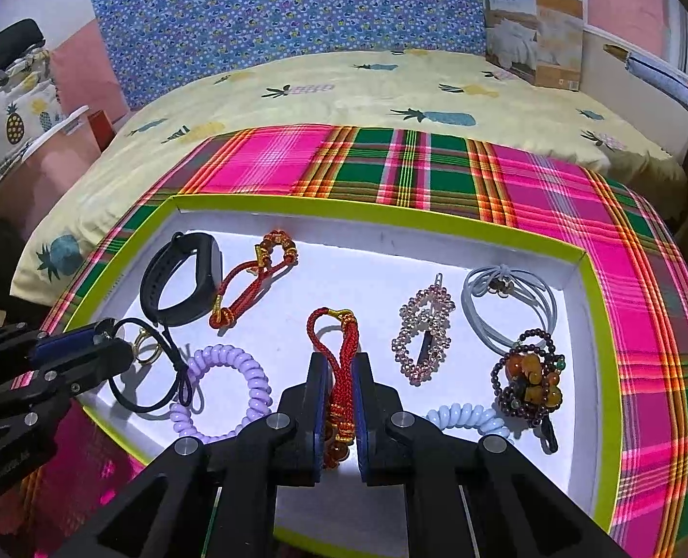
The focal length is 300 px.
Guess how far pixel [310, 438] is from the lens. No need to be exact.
approximately 7 centimetres
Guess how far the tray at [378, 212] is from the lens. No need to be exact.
approximately 16 centimetres
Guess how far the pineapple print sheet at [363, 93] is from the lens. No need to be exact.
approximately 63 centimetres
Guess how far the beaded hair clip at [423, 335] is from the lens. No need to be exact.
approximately 14 centimetres
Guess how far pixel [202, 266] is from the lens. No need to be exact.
approximately 16 centimetres
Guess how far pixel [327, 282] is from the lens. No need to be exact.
approximately 16 centimetres
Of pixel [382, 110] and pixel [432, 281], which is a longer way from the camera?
pixel [382, 110]
